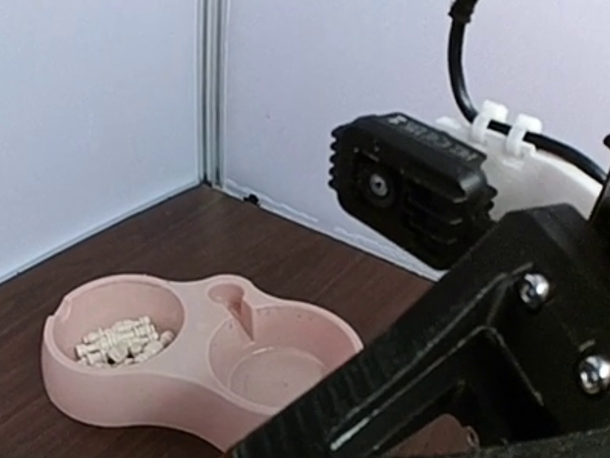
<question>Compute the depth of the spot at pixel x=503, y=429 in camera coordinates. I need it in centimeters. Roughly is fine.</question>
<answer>11</answer>
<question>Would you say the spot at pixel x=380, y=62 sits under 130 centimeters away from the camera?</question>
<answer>Yes.</answer>
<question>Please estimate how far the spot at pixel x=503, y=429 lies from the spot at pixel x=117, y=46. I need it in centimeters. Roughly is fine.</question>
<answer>66</answer>
